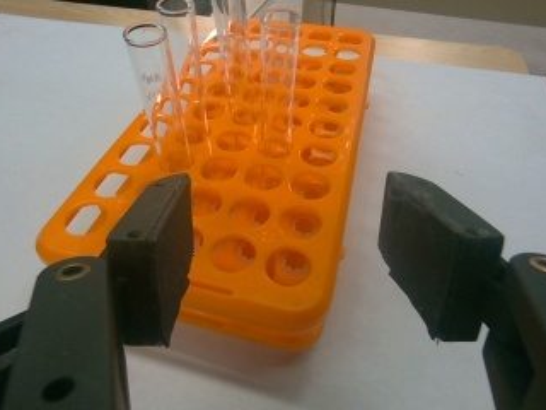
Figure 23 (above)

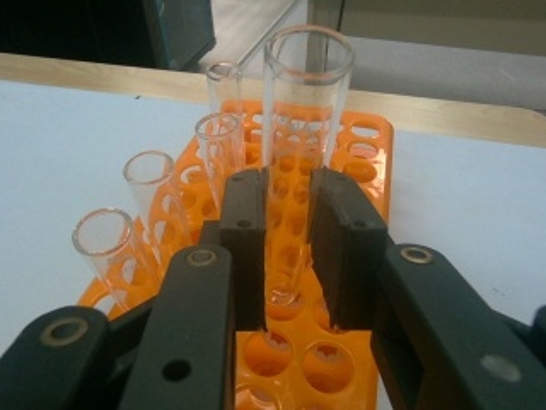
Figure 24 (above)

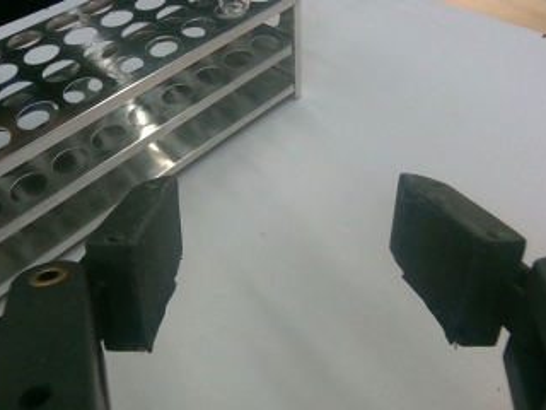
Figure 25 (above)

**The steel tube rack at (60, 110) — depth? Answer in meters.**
approx. 0.164 m

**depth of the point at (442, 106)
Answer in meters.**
approx. 0.259 m

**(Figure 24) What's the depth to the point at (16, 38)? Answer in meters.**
approx. 1.247 m

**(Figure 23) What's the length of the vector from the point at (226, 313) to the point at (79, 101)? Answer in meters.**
approx. 0.257 m

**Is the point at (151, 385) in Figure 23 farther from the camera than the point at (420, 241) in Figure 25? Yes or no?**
yes

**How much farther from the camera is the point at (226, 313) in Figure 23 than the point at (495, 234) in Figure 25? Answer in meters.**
0.064 m

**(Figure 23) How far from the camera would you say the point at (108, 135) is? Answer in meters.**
approx. 0.276 m

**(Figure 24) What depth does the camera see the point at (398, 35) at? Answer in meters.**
approx. 1.297 m

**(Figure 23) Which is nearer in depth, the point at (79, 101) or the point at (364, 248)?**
the point at (364, 248)

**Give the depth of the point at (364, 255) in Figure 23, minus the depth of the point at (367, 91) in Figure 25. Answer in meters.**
-0.067 m

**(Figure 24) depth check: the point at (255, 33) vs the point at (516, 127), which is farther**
the point at (255, 33)

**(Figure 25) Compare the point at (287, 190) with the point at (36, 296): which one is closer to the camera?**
the point at (36, 296)

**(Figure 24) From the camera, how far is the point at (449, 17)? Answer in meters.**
approx. 1.214 m

